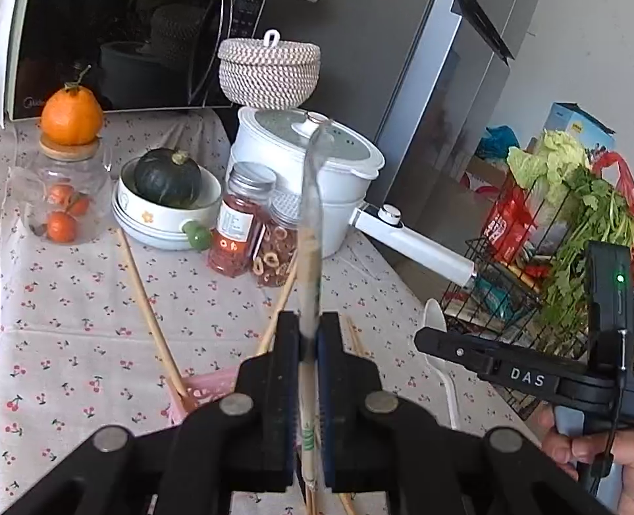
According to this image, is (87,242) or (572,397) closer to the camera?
(572,397)

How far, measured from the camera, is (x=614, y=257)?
7.61 inches

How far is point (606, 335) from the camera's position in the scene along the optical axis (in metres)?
0.19

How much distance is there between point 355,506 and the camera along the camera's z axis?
32.5cm

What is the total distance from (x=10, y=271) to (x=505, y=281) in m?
0.75

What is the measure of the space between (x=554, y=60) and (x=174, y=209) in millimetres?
2876

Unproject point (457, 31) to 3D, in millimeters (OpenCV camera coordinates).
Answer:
(270, -418, 645)

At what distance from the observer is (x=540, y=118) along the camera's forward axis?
242.8 centimetres

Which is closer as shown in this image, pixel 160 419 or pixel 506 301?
pixel 160 419

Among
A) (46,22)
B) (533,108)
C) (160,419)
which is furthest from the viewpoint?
(533,108)

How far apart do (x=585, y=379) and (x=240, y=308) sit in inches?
15.69

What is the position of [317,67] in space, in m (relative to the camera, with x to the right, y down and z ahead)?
(0.001, -0.304, 0.601)

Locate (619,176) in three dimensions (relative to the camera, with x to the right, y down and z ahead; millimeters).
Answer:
(468, -111, 486)

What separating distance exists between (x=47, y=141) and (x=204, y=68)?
348mm

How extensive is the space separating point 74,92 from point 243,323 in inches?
13.56

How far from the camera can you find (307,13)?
785mm

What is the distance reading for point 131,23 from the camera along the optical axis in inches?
18.84

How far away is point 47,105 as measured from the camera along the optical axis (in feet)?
1.24

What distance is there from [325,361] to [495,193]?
281.5 cm

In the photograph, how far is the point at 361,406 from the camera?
79 mm

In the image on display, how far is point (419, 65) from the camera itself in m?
0.70

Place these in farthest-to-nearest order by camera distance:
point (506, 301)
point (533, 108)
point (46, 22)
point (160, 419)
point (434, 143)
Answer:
point (533, 108)
point (434, 143)
point (506, 301)
point (46, 22)
point (160, 419)

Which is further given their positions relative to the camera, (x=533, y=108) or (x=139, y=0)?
(x=533, y=108)
